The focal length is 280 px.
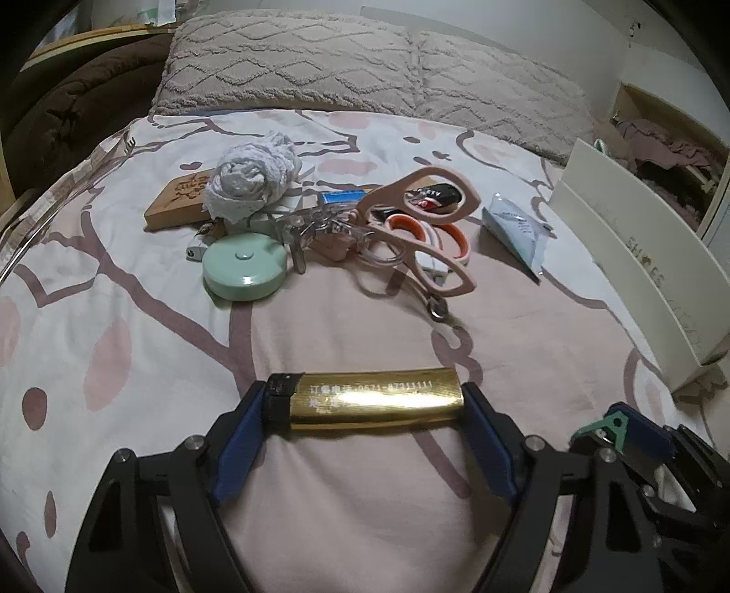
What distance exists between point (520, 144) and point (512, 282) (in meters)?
0.665

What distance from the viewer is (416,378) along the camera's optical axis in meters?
0.108

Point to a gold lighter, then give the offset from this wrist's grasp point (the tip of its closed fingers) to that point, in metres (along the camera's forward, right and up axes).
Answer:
[370,404], offset (-0.030, 0.003, 0.001)

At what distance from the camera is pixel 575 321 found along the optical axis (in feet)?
0.515

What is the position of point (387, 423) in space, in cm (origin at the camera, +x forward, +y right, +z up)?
(10.0, 0.9, -4.2)

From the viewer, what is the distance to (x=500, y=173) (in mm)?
335

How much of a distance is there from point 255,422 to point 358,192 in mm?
191

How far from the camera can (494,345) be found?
0.139 metres

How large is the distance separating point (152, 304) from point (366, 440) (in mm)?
125

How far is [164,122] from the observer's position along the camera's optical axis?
0.948 ft

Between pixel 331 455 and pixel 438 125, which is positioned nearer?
pixel 331 455

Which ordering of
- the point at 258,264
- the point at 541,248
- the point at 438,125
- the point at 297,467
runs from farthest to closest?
the point at 438,125
the point at 541,248
the point at 258,264
the point at 297,467

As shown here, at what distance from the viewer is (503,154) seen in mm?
375

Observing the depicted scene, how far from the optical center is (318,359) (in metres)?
0.120

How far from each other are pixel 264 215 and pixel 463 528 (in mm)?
191

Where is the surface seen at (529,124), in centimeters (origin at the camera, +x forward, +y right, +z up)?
(55.3, 47.0, 53.2)

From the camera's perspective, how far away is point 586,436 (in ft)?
0.290

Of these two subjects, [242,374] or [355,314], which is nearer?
[242,374]
